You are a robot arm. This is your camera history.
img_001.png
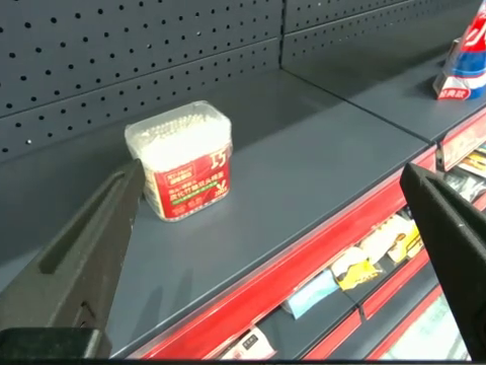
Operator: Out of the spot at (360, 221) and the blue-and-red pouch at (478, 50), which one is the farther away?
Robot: The blue-and-red pouch at (478, 50) is more distant.
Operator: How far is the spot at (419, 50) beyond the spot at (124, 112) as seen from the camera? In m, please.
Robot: 0.165 m more distance.
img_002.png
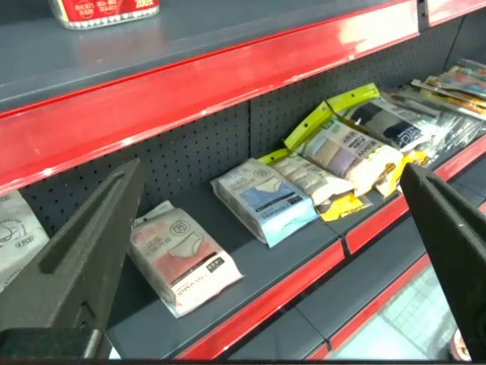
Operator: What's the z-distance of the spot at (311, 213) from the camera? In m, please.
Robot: Roughly 0.658 m.
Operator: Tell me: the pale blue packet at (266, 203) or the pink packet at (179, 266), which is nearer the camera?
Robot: The pink packet is the nearer one.
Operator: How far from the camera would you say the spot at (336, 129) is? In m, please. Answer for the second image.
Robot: I'd say 0.782 m.
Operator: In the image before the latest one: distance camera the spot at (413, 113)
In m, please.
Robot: 0.481 m from the camera.
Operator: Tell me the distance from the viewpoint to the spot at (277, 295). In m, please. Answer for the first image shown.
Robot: I'd estimate 0.314 m.
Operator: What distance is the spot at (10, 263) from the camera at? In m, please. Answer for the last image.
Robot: Maybe 0.501 m.
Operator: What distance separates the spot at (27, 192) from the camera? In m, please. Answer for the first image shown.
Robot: Looks like 0.385 m.
